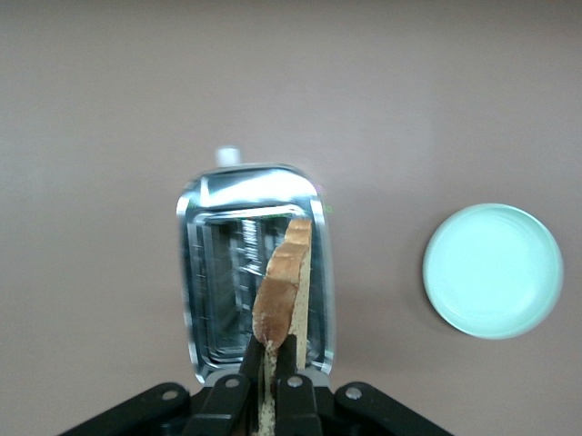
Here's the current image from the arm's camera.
Locate the bread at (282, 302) in 3D relative to the camera. Output x, y, z in centimeters, where the axes are x right, y down, z forward. -> [-0.5, 3.6, 15.9]
